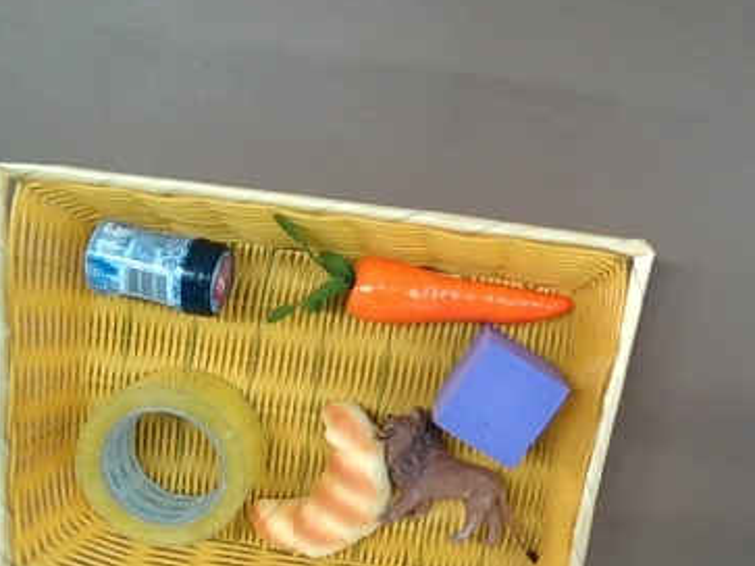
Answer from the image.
Question: Toward which side of the frame must the carrot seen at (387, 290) be moved to get to the tape? Say left or right.
Answer: left

Question: Vertically in the image, from the carrot to the tape: up or down?
Answer: down

Question: In the wrist camera image, does the tape need to be moved right or left to be at the croissant?
Answer: right

Question: Relative to the photo, should the carrot be pushed down or up so it arrives at the croissant?
Answer: down

Question: I'm curious, is the tape narrower than 0.053 m? (yes/no)
Answer: no

